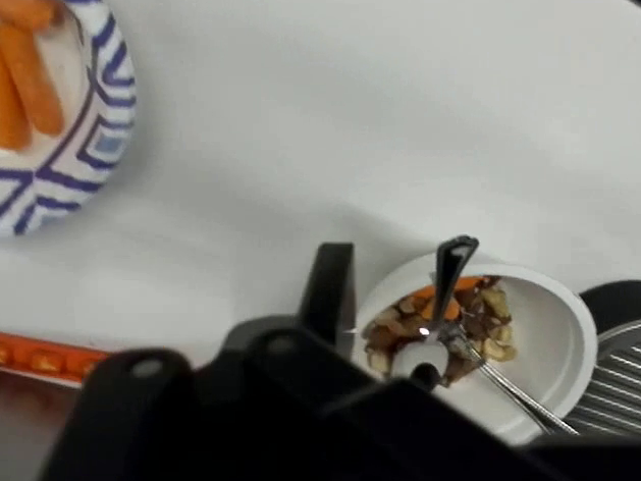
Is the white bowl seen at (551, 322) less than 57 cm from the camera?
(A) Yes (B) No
(A) Yes
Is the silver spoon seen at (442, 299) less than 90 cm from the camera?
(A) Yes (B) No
(A) Yes
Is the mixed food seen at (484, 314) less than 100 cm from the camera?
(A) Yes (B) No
(A) Yes
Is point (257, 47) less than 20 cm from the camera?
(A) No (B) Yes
(A) No
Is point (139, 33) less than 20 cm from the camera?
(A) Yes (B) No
(B) No
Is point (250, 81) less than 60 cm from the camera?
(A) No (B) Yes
(B) Yes
